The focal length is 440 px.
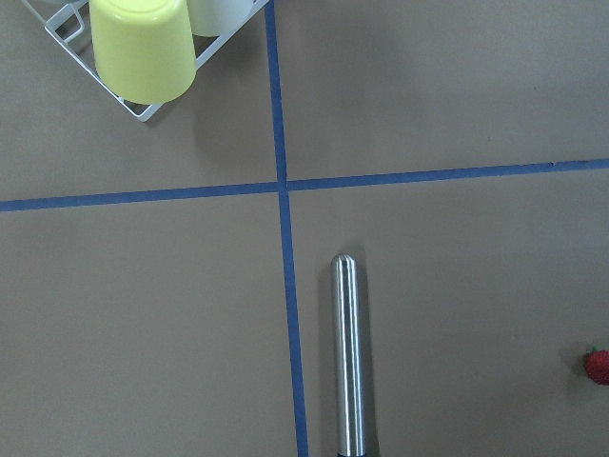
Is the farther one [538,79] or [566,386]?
[538,79]

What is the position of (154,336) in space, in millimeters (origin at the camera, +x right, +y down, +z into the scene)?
(-138, 97, 407)

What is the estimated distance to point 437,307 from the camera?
0.42m

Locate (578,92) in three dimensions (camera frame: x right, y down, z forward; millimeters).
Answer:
(274, -139, 443)

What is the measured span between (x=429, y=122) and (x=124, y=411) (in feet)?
1.30

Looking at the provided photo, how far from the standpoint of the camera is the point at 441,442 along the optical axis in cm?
40.5

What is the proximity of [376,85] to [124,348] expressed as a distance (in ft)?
1.14

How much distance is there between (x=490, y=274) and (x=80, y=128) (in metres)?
0.42

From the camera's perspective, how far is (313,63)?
43.8 centimetres

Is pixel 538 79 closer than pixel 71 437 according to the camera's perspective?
No

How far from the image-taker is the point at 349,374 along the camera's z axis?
1.297 feet

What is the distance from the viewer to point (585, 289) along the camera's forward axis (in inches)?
16.64

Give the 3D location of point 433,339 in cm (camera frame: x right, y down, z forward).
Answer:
(12.0, 10.1, 41.4)

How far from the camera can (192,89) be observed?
1.418 feet

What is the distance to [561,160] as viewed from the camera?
43.5cm

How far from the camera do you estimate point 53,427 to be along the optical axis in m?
0.40

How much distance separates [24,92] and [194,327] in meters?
0.28

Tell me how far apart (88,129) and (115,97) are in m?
0.04

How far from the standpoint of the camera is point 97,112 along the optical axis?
1.401 ft

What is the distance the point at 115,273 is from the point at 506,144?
1.298ft
